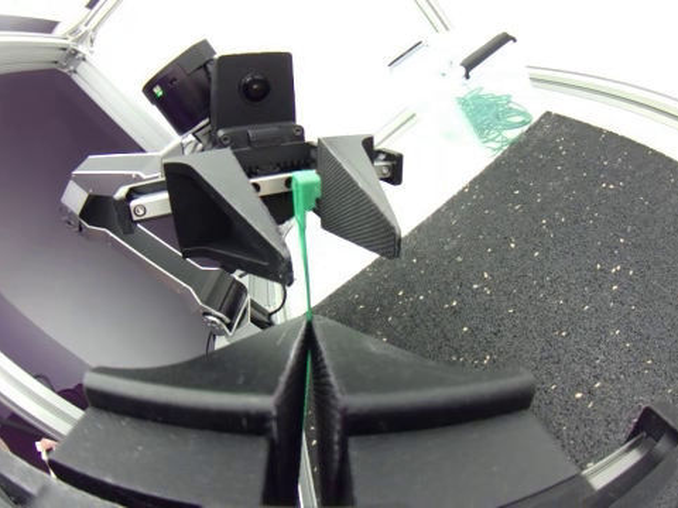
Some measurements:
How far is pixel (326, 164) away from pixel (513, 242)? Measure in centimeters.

The distance is about 30 cm.

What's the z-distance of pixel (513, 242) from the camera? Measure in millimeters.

It's roughly 351 mm from the lens.

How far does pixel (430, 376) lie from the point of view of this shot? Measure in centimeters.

Somewhere near 5 cm.

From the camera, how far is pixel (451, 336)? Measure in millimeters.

It's roughly 334 mm from the lens.

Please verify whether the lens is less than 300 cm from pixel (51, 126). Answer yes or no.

Yes.

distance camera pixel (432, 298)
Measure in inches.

That's 15 in.

